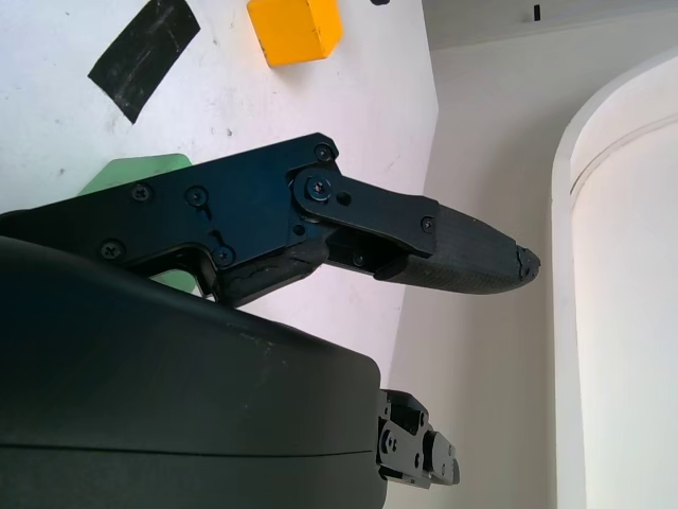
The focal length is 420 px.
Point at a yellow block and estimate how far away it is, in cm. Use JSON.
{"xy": [295, 30], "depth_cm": 30.3}
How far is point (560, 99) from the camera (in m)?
1.423
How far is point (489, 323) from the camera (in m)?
0.962
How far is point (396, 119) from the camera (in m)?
0.730
